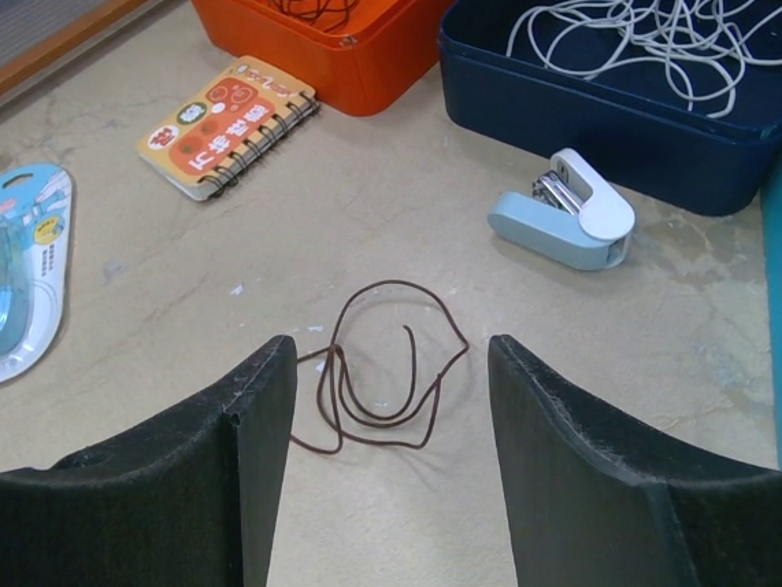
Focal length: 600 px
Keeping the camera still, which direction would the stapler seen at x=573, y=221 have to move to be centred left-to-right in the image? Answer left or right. left
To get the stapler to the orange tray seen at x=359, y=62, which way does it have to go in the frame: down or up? up
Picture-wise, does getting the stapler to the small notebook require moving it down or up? up
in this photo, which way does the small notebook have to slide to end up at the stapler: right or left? right
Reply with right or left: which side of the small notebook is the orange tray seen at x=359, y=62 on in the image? right
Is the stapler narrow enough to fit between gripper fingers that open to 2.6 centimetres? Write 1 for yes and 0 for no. 0
